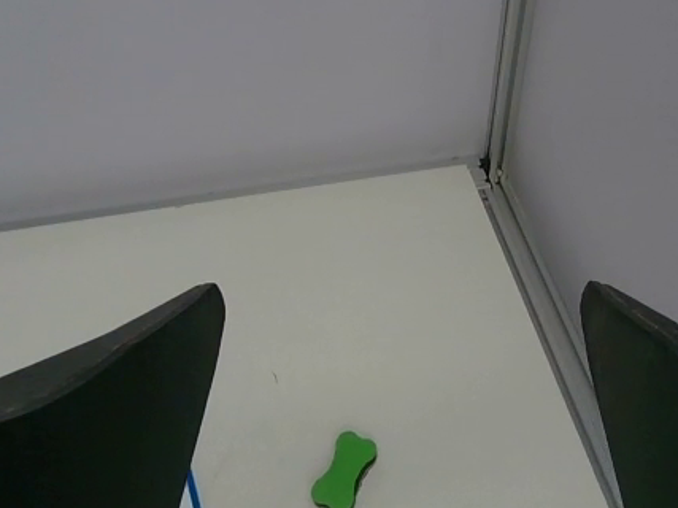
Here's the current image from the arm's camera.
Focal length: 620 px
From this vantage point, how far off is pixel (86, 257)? 0.815 metres
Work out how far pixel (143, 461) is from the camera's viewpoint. 0.112 metres
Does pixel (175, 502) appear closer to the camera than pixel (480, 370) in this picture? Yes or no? Yes
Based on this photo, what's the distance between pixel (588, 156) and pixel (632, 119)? 0.098 metres
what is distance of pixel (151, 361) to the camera 0.115 metres
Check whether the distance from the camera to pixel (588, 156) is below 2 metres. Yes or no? Yes
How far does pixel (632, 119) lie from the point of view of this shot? 0.529 metres
